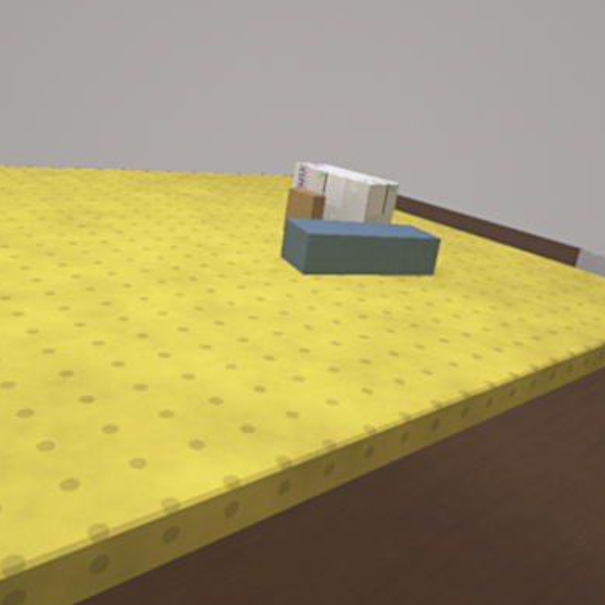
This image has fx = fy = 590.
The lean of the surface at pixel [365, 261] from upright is 0°.
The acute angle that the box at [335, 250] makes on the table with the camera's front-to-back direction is 62°.
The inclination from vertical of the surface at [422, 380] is 90°.
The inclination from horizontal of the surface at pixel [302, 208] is 90°.
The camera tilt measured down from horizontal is 20°.
